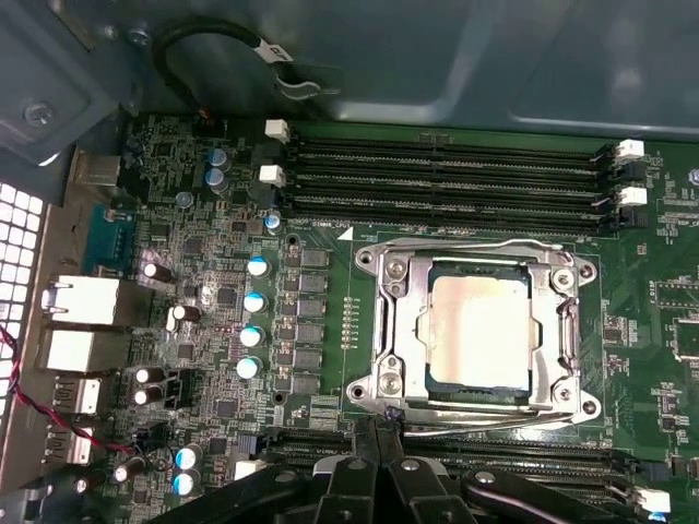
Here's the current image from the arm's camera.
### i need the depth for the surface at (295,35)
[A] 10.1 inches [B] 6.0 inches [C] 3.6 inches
B

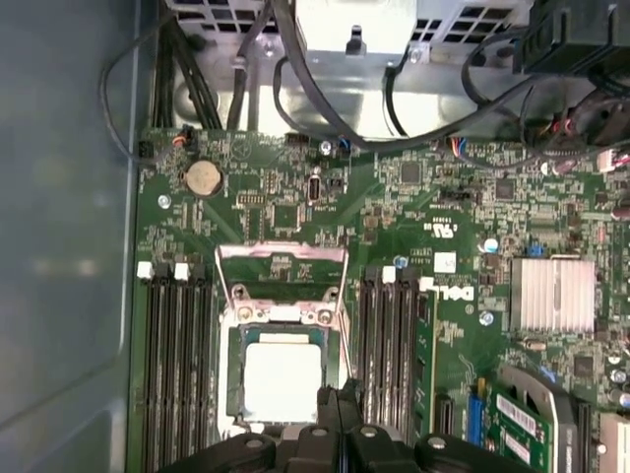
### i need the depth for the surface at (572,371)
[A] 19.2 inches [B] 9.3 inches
B

